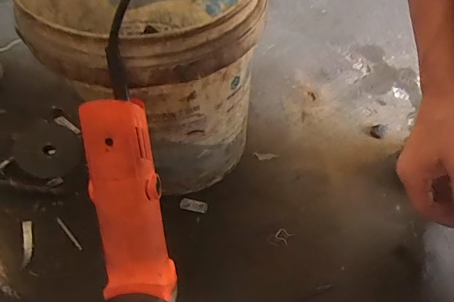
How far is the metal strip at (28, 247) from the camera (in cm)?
50.4
